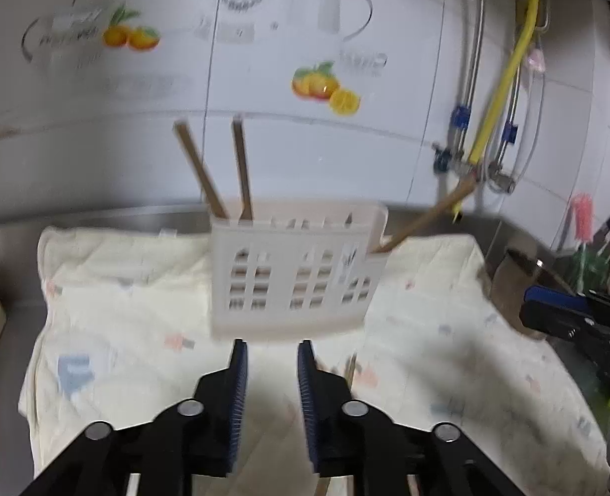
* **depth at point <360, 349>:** 34.2 cm
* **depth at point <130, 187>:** 31.9 cm
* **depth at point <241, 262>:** 27.0 cm
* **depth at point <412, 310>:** 42.9 cm
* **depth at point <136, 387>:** 23.3 cm
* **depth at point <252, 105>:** 33.3 cm
